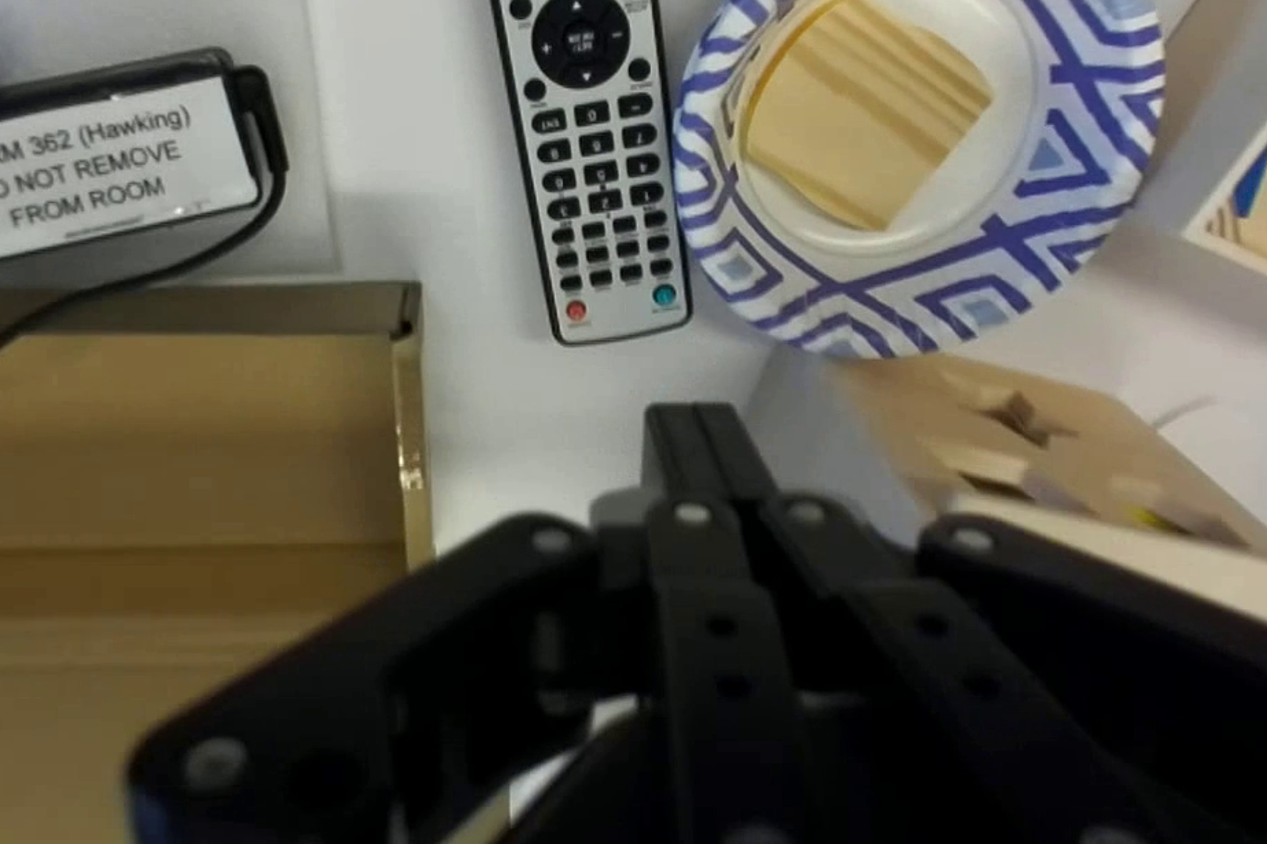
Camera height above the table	343 mm.
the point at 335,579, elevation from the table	22 mm.
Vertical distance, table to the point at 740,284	27 mm.
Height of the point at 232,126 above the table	53 mm.
